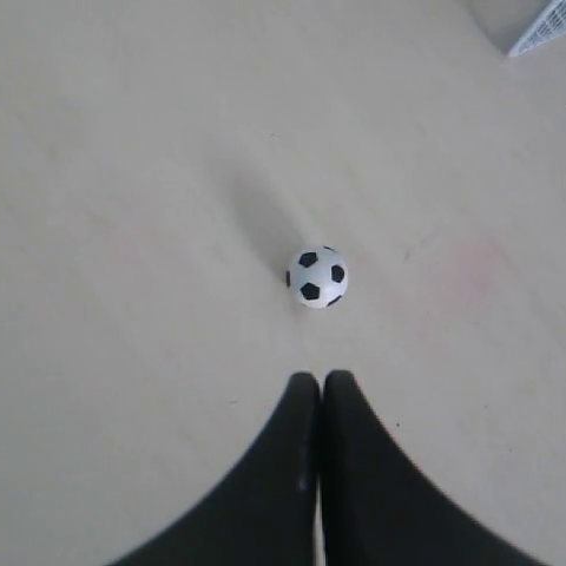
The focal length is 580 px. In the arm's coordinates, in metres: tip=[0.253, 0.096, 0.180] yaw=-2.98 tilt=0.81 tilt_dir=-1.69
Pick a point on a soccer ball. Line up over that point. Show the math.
Soccer ball: pixel (317, 274)
Where the gripper would land: (205, 473)
Error right in the image ≈ 0.046 m
Error up in the image ≈ 0.100 m
Image right, in the arm's axes = (cos(yaw), sin(yaw)) = (cos(-2.98), sin(-2.98)) = (-0.987, -0.161)
Image up, in the arm's axes = (-sin(yaw), cos(yaw)) = (0.161, -0.987)
Move = error right · image right + error up · image up = 0.046 · (-0.987, -0.161) + 0.100 · (0.161, -0.987) = (-0.029, -0.106) m
Target = tip + move = (0.253, 0.096) + (-0.029, -0.106) = (0.224, -0.010) m
Distance to move = √((-0.029)² + (-0.106)²) = 0.110 m
Lined up already (within 0.02 m)? 0.110 ≥ 0.02, so no
